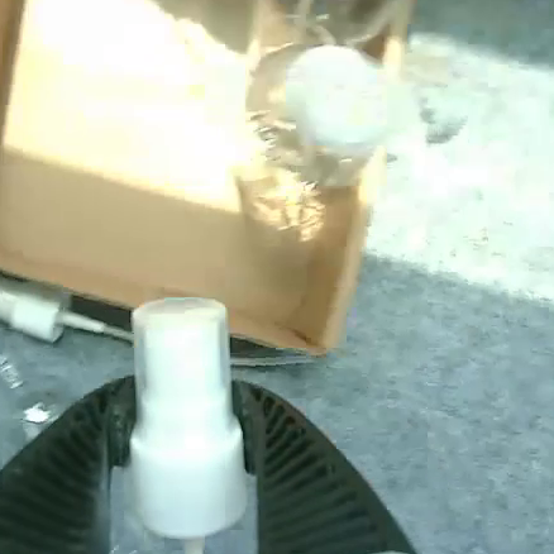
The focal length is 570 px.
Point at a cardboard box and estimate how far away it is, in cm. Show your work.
Location: (82, 170)
Edge pixels: (107, 301), (174, 46)
Apparent size = √((174 − 107)² + (301 − 46)²) = 264 px
True size ≈ 11.1 cm
Depth = focal length × true size ÷ apparent size = 570 × 11.1 ÷ 264 = 24.0 cm
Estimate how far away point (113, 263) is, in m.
0.246
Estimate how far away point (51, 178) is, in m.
0.242
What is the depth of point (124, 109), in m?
0.241
